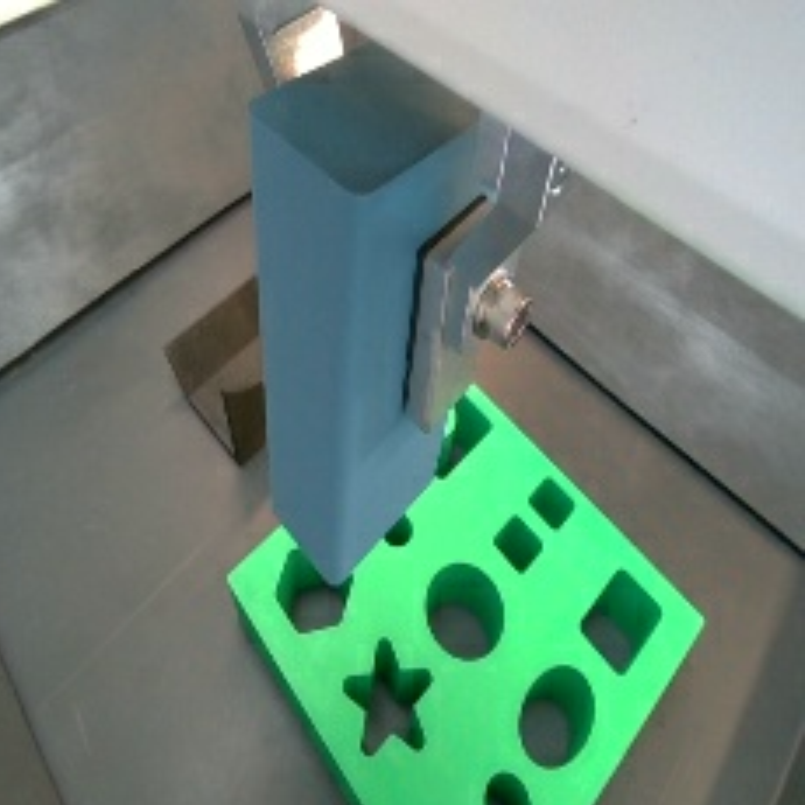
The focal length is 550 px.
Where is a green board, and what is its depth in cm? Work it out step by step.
Pixel: (474, 687)
Opposite edges: (332, 765), (632, 546)
Apparent size = √((632 - 332)² + (765 - 546)²) = 371 px
True size ≈ 23.6 cm
Depth = focal length · true size / apparent size = 550 · 23.6 / 371 = 35.0 cm
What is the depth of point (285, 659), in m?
0.351
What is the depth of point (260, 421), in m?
0.469
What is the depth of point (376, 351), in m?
0.125
